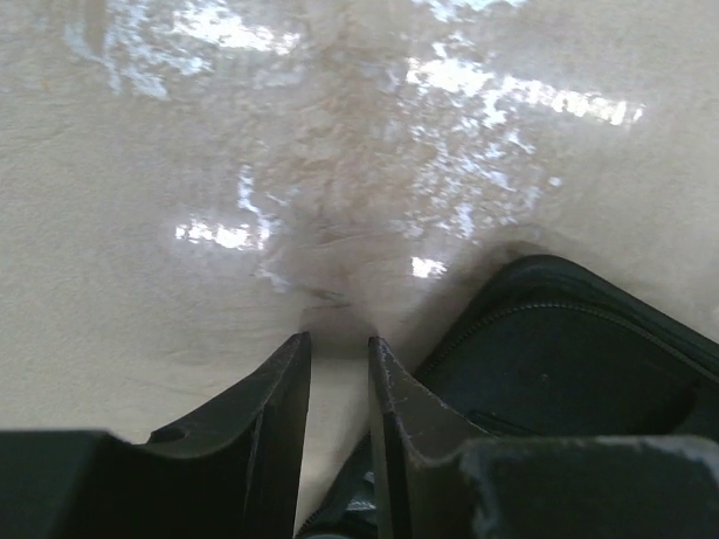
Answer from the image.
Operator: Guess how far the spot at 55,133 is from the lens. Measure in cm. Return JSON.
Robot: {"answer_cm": 12.5}
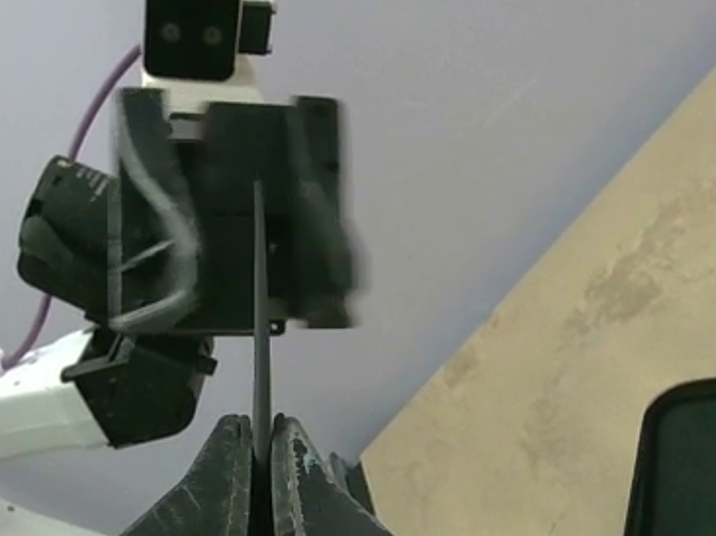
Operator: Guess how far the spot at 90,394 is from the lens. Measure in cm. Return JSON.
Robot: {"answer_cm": 41.9}
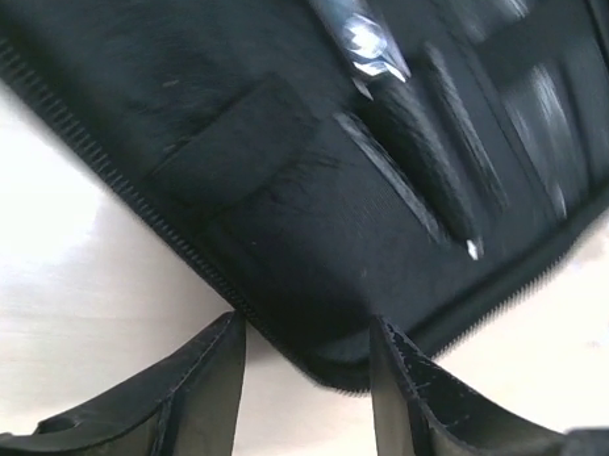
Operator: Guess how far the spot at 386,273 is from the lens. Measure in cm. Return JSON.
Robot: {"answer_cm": 14.6}
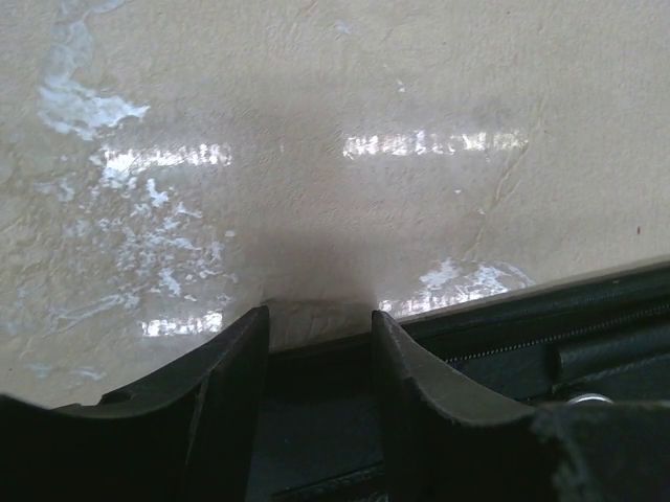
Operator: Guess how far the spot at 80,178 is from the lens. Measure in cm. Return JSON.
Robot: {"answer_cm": 13.5}
